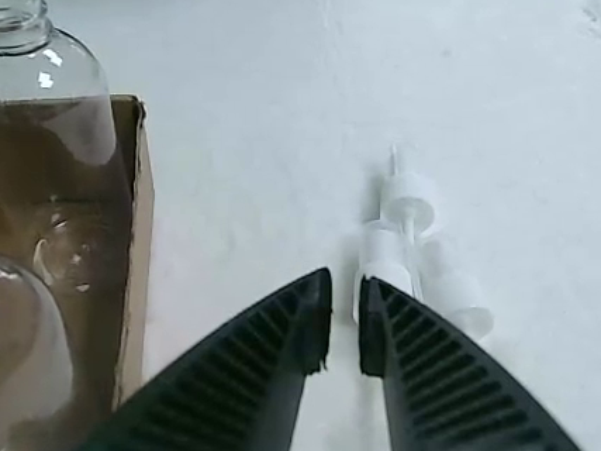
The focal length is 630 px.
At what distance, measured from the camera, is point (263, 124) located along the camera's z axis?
1.094 feet

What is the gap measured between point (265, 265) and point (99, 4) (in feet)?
0.770

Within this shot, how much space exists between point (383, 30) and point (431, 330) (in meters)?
0.324

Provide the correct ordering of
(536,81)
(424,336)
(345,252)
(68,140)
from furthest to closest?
(536,81) > (345,252) > (68,140) > (424,336)

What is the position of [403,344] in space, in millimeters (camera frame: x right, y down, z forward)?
(19, 22, 115)

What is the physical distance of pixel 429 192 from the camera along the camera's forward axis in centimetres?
28.4

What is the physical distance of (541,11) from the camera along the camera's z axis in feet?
1.424

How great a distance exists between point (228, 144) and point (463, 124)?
0.419ft

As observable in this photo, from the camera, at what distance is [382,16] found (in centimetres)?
41.7

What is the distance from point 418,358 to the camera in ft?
0.359

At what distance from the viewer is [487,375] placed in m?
0.102

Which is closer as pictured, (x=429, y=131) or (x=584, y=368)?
(x=584, y=368)

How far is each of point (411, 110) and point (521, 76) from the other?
0.274 ft

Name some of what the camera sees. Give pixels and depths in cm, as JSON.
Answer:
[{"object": "upright bottle", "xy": [38, 103], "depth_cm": 19.6}]

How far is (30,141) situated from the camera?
0.205m

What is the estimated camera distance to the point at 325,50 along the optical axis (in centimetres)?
38.6

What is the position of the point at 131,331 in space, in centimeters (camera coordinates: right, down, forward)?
(-5.2, 3.3, 20.5)

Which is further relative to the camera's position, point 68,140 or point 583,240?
point 583,240
